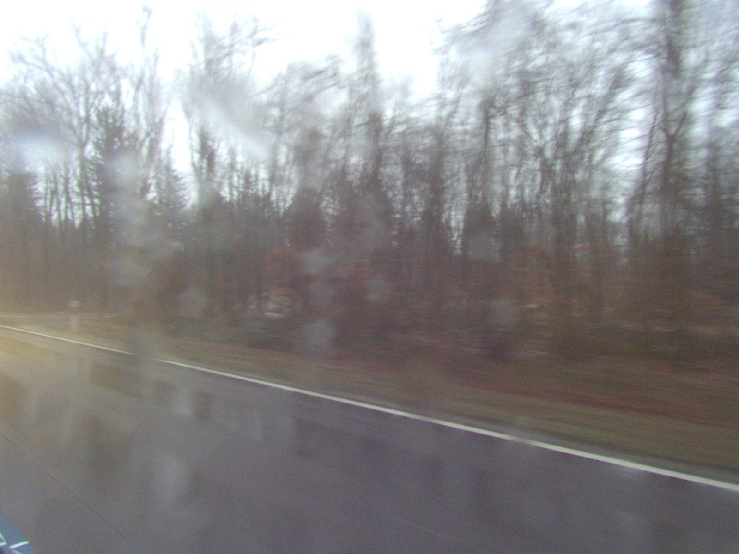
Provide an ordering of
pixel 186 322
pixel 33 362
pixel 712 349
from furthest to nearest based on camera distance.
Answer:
pixel 186 322
pixel 712 349
pixel 33 362

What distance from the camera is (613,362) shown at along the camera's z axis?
592 inches

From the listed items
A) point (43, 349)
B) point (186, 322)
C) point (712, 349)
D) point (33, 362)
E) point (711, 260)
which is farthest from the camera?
point (186, 322)

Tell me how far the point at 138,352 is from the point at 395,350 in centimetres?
778

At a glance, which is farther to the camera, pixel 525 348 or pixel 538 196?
pixel 525 348

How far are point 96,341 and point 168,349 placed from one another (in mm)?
2737

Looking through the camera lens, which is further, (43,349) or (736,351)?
(736,351)

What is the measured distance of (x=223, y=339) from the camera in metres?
16.7

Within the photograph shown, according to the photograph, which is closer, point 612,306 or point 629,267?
point 612,306

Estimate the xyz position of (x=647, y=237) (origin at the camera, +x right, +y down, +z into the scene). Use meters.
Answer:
(8.41, -1.15, 14.40)

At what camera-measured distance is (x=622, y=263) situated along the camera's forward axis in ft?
47.6

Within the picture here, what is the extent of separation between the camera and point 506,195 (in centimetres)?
1252

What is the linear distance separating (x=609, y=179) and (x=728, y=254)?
57.3 ft

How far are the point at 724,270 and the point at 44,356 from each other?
1756 cm

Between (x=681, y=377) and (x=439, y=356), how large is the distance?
6454mm

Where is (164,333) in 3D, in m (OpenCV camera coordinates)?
(-8.65, 2.31, 18.98)

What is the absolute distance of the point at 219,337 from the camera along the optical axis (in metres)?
16.3

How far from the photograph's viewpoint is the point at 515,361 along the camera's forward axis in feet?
45.6

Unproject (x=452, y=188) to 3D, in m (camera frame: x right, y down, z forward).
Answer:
(2.12, -2.22, 11.95)

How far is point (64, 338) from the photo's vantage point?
47.0 feet

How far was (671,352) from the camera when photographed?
50.1ft

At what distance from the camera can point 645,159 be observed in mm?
14322

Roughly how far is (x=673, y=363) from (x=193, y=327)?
681 inches
